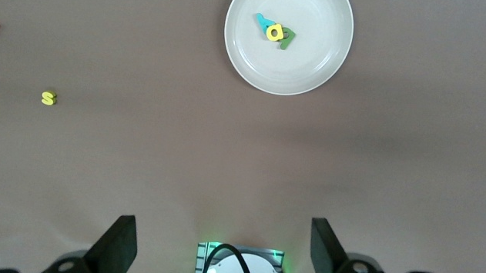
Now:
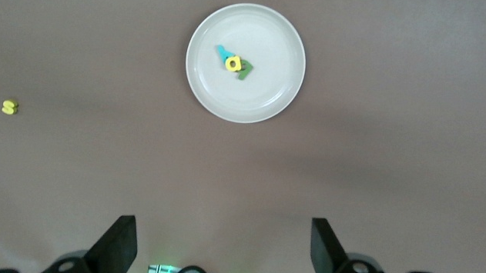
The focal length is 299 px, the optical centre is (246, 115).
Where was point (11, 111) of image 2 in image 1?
[50, 102]
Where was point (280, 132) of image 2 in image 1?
[326, 102]
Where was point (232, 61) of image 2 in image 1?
[273, 30]
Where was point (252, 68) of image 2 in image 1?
[294, 35]
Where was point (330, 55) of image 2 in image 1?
[380, 14]
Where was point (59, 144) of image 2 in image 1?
[100, 131]
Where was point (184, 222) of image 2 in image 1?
[230, 200]
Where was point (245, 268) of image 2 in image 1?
[293, 241]
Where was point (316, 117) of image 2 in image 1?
[365, 83]
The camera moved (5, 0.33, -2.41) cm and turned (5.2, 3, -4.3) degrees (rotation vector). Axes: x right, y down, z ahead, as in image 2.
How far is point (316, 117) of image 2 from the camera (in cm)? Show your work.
In image 1: (365, 83)
Lens distortion: small
Without the rotation = (365, 83) rotated by (-5.2, -3, 4.3) degrees = (348, 119)
Disparity in x = 348 − 316 = 32 px
Pixels from centre = 348 − 246 = 102 px
Depth = (focal length × move right − pixels from centre × move ahead) ÷ disparity = (299 × 5 − 102 × (-2.41)) ÷ 32 = (1495 − (-245.82)) ÷ 32 = 1740.82 ÷ 32 = 54.4 cm
